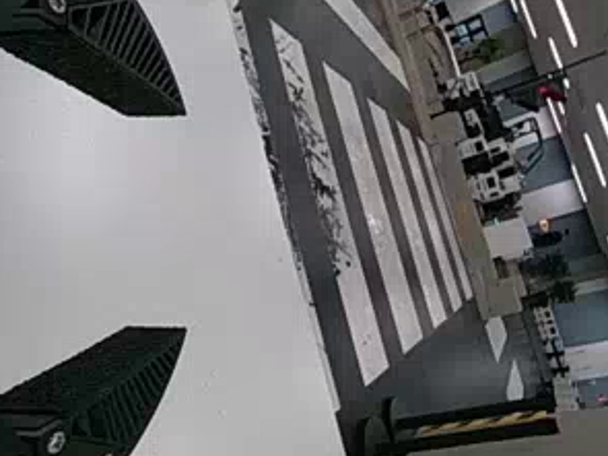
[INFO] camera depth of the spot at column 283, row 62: 2.76 meters
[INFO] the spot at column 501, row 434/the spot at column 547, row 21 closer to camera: the spot at column 501, row 434
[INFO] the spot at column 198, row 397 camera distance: 0.43 meters
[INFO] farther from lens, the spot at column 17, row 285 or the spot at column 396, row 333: the spot at column 396, row 333
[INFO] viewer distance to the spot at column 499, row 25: 13.32 meters
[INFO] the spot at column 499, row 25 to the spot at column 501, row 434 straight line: 14.47 meters
